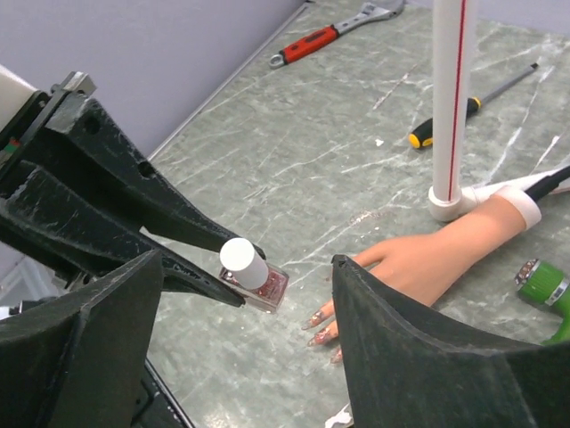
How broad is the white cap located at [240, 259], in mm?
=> 15 mm
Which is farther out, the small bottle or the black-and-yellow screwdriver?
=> the black-and-yellow screwdriver
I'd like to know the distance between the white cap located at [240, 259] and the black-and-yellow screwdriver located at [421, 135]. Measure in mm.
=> 413 mm
